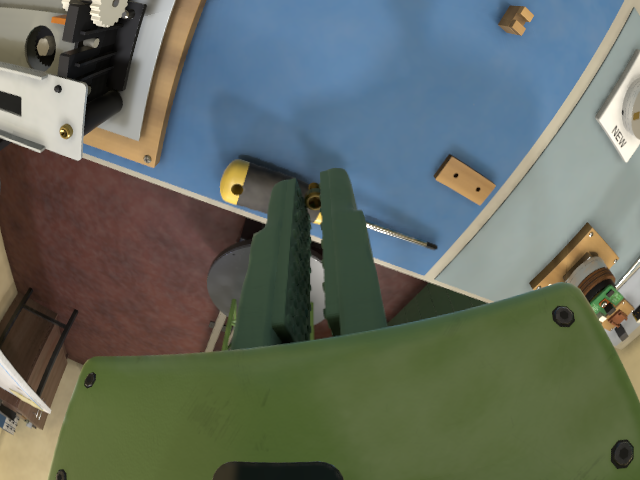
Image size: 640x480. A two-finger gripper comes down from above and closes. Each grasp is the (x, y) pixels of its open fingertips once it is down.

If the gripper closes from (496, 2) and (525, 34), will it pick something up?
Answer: Yes

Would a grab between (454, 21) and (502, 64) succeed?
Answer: No

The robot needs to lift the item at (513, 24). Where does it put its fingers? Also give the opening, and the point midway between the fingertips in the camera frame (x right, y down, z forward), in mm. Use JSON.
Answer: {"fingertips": [[495, 5], [526, 33]], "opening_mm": 33, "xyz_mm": [135, -156, 154]}

